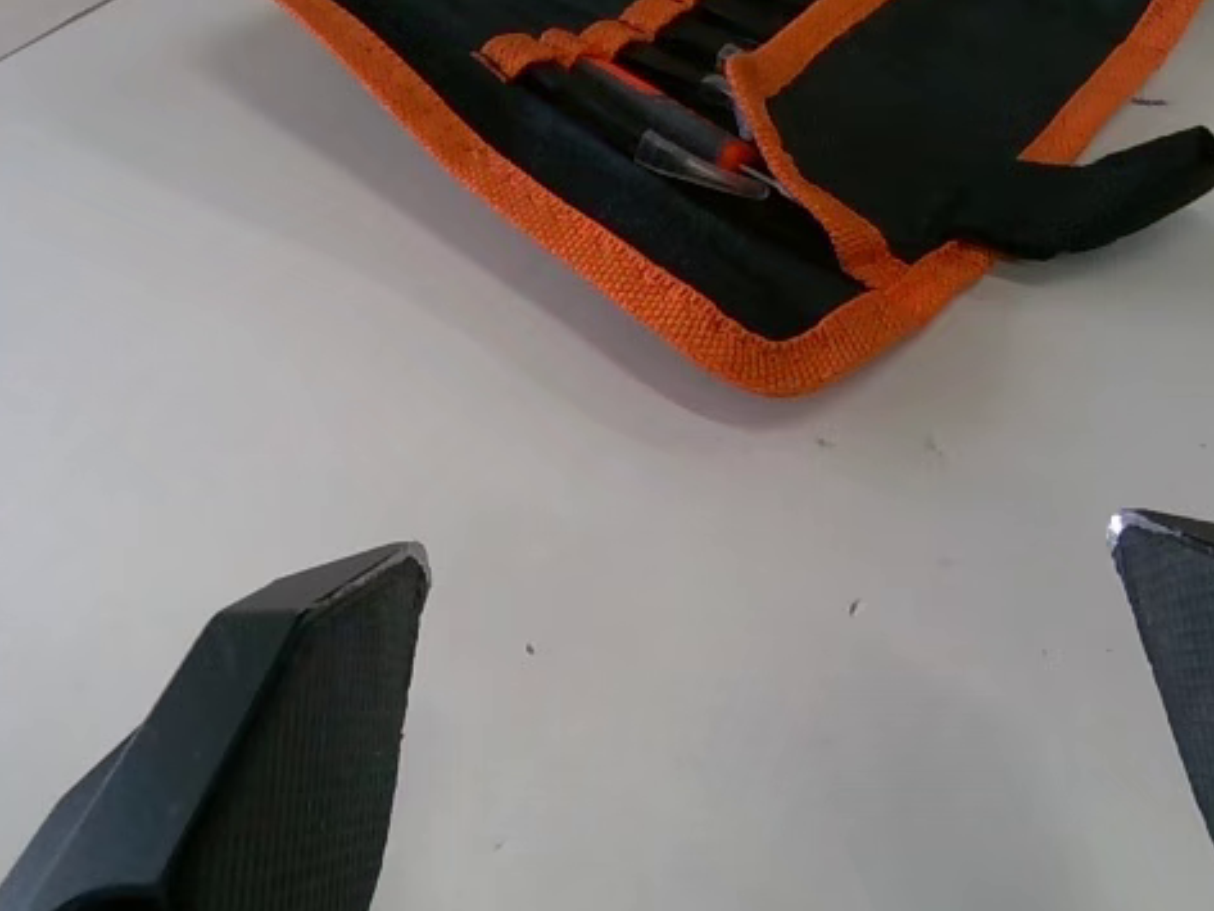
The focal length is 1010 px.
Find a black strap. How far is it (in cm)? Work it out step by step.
Position in the image: (1025, 209)
Edge pixels: (1080, 168), (1094, 246)
Apparent span = √((1094 − 1080)² + (246 − 168)²) = 79 px
True span ≈ 1.5 cm
Distance from the camera = focal length × true span ÷ apparent span = 1010 × 1.5 ÷ 79 = 19.2 cm
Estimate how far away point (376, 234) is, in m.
0.185
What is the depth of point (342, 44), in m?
0.185
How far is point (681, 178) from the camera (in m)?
0.190
